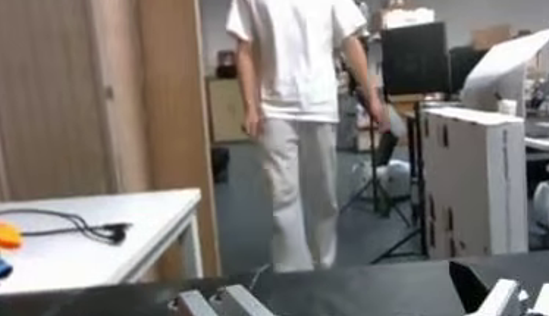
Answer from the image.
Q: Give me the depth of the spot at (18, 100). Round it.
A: Around 202 centimeters.
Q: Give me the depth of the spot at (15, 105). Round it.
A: Around 203 centimeters.
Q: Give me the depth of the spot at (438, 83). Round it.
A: Around 216 centimeters.
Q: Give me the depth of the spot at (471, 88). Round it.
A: Around 276 centimeters.
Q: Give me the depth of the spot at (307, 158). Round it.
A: Around 214 centimeters.
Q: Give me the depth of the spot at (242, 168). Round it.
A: Around 588 centimeters.
